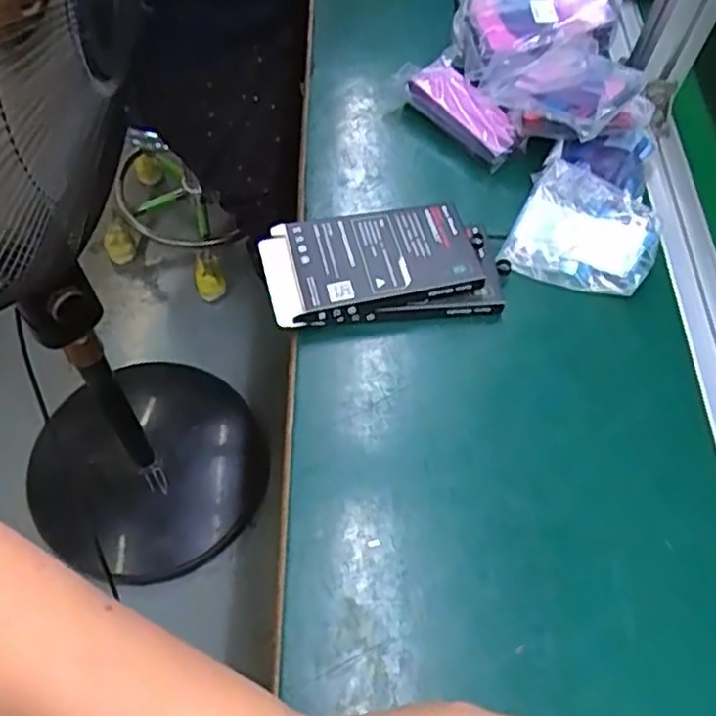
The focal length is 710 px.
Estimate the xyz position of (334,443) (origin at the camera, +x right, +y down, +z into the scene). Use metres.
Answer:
(-0.016, 0.057, 0.471)

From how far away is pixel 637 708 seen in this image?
1.353ft

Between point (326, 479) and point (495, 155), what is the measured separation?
11.96 inches

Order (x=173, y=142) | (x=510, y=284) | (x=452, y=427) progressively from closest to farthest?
1. (x=452, y=427)
2. (x=510, y=284)
3. (x=173, y=142)

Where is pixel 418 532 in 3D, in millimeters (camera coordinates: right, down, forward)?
(38, 110, 448)

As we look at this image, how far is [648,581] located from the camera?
1.447 ft

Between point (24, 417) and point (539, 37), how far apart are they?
1036 mm

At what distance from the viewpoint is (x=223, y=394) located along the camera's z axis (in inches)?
56.19

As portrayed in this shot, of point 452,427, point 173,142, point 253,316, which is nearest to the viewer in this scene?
point 452,427

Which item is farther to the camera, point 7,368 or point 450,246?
point 7,368

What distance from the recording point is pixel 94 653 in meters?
0.243

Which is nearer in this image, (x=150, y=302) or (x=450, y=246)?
(x=450, y=246)

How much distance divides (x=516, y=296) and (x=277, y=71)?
621mm

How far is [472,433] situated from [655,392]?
13.3cm

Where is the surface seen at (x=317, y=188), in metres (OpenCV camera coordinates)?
(-0.033, -0.138, 0.581)

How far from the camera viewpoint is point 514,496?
46.5 centimetres

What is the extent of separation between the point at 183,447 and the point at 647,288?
87.1 cm

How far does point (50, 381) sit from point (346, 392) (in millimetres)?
873

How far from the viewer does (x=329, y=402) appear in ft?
1.592

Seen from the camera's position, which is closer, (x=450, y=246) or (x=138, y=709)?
(x=138, y=709)

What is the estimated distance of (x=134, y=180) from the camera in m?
1.469

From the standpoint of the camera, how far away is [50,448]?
1212 mm

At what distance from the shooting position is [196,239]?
1367mm
